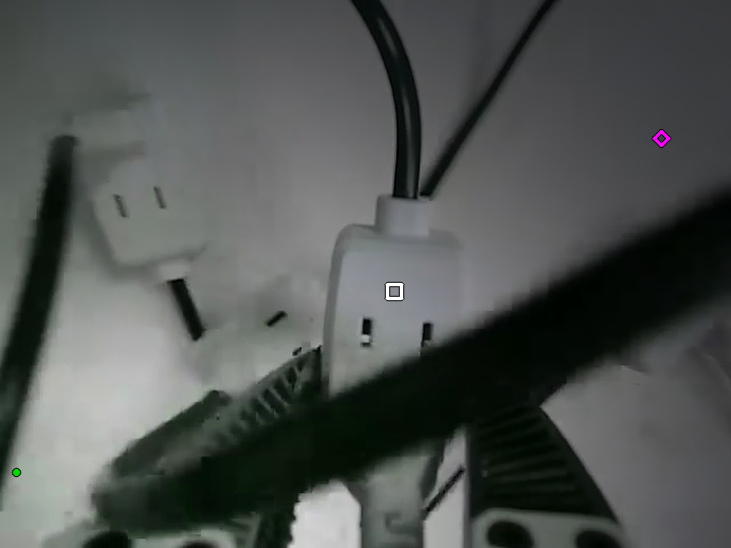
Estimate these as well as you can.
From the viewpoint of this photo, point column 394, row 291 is 4.0 in away.
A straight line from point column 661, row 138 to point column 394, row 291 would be 6.1 in long.
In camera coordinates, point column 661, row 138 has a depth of 7.8 in.
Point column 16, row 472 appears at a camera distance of 7.0 in.
